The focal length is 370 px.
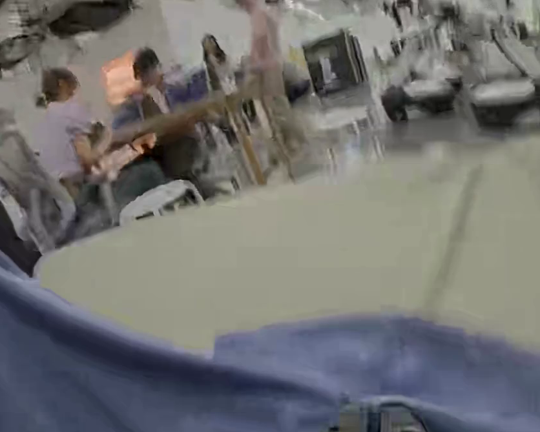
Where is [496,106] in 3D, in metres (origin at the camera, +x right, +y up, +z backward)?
(1.541, 0.820, -2.182)

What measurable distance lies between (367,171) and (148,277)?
0.514 meters

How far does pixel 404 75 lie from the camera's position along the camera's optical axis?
3272mm

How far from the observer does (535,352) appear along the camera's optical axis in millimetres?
234

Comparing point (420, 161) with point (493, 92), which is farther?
point (493, 92)

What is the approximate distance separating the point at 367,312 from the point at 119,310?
0.440 metres

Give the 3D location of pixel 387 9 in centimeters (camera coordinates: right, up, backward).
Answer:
(97.1, 197.8, -302.1)

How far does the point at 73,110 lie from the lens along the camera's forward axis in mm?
1739

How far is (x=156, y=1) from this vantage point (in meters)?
6.162

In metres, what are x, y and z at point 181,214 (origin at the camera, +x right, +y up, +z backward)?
(-0.247, 0.008, -1.023)

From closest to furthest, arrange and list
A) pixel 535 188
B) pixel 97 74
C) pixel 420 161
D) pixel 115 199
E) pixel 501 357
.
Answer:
1. pixel 501 357
2. pixel 535 188
3. pixel 420 161
4. pixel 115 199
5. pixel 97 74

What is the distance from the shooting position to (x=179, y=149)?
249.2 centimetres

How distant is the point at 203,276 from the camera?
60.0 centimetres

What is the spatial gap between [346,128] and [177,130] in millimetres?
1306

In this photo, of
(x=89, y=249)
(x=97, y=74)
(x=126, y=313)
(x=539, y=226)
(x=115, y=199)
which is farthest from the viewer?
(x=97, y=74)

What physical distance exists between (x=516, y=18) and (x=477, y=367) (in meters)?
2.848

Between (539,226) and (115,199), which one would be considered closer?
(539,226)

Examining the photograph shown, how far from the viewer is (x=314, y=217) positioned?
66.2 centimetres

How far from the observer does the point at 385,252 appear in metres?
0.467

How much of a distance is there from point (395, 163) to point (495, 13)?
6.865 feet

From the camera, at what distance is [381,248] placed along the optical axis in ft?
1.578

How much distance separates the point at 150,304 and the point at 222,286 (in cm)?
13.5

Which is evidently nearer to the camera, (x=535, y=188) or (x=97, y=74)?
(x=535, y=188)
